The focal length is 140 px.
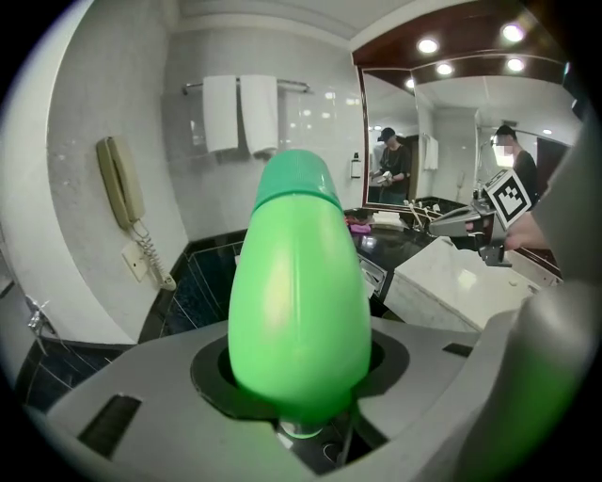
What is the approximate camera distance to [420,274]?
0.45m

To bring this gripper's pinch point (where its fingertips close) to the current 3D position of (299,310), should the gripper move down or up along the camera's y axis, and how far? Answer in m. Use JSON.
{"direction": "up", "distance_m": 0.024}

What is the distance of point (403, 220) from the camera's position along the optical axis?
2.927ft

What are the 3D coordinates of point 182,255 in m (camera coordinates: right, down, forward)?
(-0.524, 0.074, 0.540)

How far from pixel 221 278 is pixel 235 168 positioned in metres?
0.63

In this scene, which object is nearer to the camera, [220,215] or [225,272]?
[220,215]

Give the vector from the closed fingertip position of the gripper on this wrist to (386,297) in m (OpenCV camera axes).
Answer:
(0.401, 0.221, 0.465)

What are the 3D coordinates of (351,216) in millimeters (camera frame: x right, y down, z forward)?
(376, -160, 969)

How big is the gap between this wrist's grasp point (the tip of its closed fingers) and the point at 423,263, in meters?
0.68

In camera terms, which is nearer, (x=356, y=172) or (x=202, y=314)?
(x=202, y=314)

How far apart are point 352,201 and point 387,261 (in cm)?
54.8

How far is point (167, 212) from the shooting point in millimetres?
464

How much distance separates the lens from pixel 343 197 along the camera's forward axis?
92.4 cm

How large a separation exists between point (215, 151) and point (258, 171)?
22.7cm

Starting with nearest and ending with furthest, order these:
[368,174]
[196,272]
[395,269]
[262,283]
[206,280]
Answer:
[262,283]
[395,269]
[196,272]
[206,280]
[368,174]

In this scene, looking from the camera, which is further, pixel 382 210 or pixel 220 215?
pixel 382 210

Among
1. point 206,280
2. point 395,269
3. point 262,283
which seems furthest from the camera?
point 206,280

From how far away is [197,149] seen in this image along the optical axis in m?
0.50

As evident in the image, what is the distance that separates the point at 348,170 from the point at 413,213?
52.8 cm

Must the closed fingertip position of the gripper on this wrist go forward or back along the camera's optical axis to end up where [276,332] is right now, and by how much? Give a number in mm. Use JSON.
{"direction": "back", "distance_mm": 58}

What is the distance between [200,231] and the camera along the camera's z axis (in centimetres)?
65.1

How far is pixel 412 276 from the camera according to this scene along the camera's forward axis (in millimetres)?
454

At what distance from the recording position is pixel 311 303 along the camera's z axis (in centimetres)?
5.6

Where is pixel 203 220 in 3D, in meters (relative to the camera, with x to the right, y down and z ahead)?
(-0.480, -0.094, 0.640)

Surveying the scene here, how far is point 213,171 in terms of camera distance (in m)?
0.57

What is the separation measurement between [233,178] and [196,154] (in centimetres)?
21.3

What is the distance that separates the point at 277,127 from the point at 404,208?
956 mm
